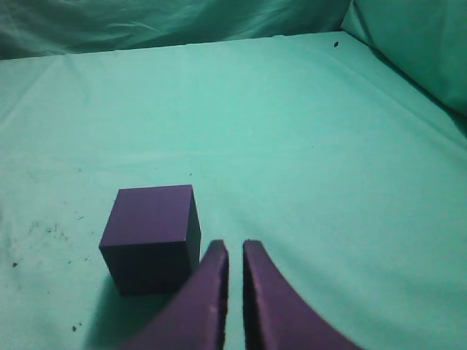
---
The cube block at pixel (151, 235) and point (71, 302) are 3.4 inches apart.
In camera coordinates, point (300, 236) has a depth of 11.5 inches.
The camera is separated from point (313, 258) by 10.8 inches.
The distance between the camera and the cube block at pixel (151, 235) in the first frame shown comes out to 9.1 inches.
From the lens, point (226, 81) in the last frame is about 21.0 inches away.
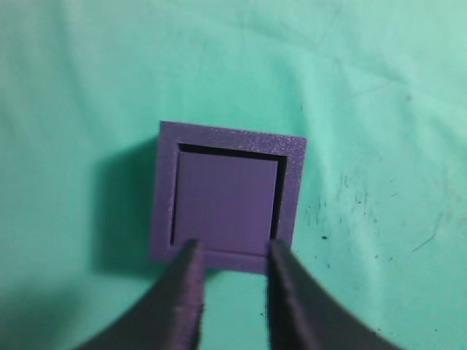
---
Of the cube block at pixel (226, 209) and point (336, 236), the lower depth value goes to the cube block at pixel (226, 209).
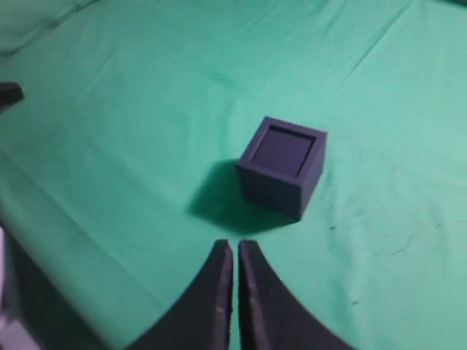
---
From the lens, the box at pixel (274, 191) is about 16.5 inches away.
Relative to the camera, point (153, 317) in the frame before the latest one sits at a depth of 2.9 inches.
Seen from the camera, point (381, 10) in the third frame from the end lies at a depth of 21.3 inches.
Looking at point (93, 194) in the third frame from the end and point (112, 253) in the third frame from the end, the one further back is point (93, 194) in the third frame from the end.
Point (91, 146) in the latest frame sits 22.4 inches from the camera.
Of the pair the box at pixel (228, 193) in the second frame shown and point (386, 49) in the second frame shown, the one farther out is point (386, 49) in the second frame shown.
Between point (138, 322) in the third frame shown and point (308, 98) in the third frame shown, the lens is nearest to point (138, 322) in the third frame shown.
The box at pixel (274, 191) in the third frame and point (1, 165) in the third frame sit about 17.4 inches from each other.
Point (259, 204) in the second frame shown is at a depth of 8.0 inches.
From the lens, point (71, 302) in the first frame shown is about 10.2 inches away.
